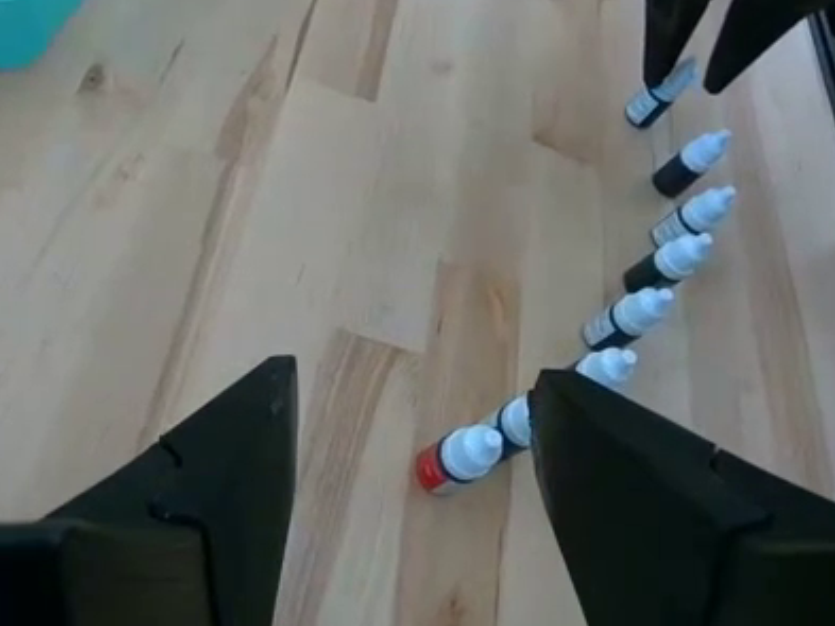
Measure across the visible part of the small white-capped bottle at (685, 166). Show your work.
Physical span ≈ 4.6 cm
Edges: (657, 190), (727, 132)
Span in pixels = √((727 - 657)² + (190 - 132)²) = 91 px
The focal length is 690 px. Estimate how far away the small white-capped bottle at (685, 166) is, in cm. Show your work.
Distance = focal length × physical span / span in pixels = 690 × 4.6 / 91 = 34.9 cm
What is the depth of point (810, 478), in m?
0.32
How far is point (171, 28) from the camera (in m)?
0.33
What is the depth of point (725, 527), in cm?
6.0
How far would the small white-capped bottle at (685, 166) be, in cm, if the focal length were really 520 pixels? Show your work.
Distance = focal length × physical span / span in pixels = 520 × 4.6 / 91 = 26.3 cm
